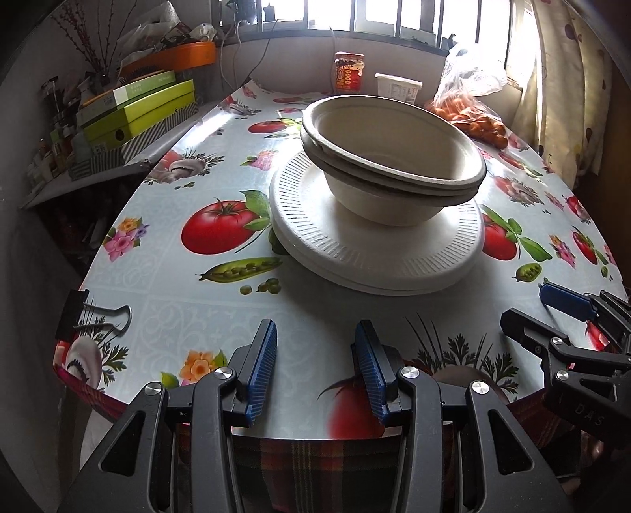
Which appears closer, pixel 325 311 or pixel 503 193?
pixel 325 311

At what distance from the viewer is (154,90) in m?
0.36

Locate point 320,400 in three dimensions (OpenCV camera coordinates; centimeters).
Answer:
(0.3, 6.7, 10.5)

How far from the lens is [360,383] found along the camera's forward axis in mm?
111

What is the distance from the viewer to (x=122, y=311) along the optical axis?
0.433ft

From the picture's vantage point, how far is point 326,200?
0.606ft

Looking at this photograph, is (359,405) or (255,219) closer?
(359,405)

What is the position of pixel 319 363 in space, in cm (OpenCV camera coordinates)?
(0.3, 5.1, 11.9)

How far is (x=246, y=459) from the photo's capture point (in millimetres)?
86

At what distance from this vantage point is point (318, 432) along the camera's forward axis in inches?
3.70

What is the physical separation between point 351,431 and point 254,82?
766 mm

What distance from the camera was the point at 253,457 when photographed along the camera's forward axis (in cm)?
8.7

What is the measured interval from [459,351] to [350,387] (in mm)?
69

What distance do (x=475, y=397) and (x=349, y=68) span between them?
0.58 m

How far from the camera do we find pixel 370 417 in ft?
0.32

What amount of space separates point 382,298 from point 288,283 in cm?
6.0

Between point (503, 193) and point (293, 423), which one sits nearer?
point (293, 423)

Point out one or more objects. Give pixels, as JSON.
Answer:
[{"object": "black binder clip", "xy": [84, 315]}, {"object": "side shelf", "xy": [110, 174]}, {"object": "patterned curtain", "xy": [559, 99]}, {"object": "orange tray", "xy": [185, 55]}]
